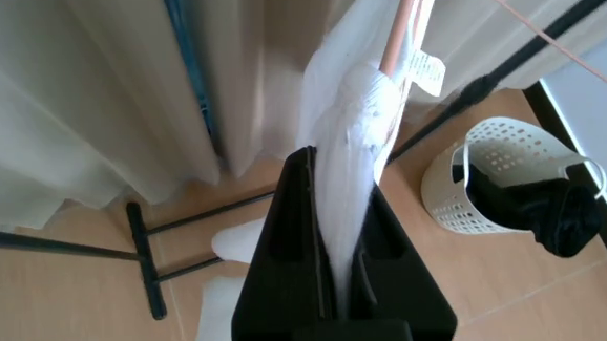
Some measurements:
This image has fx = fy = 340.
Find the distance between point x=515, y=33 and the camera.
83.6 cm

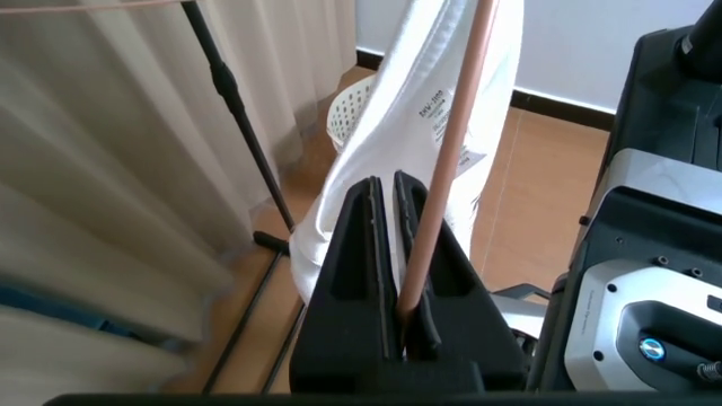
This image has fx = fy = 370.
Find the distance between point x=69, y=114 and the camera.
59.6 cm

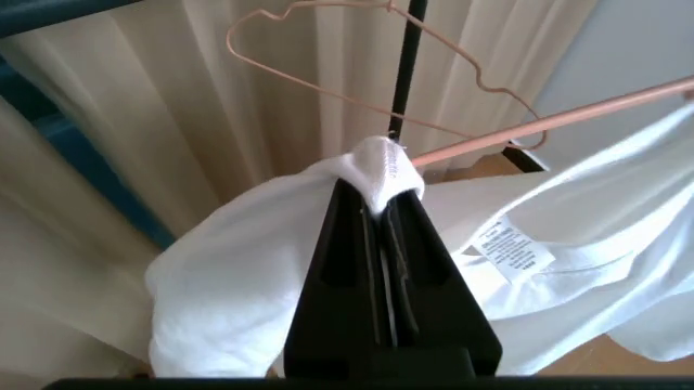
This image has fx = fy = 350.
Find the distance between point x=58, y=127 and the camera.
45.0 cm

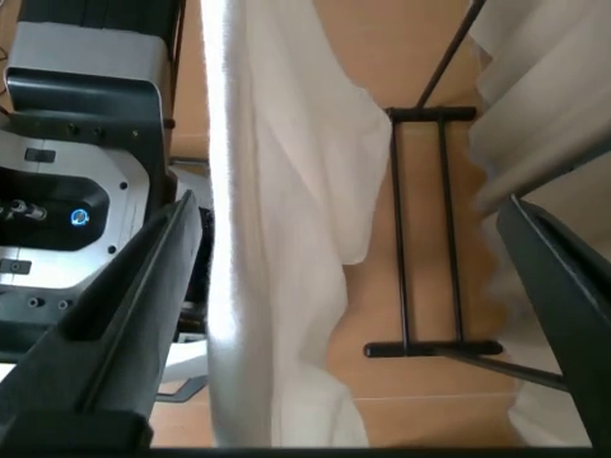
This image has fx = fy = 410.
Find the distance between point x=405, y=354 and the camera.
119.5 cm

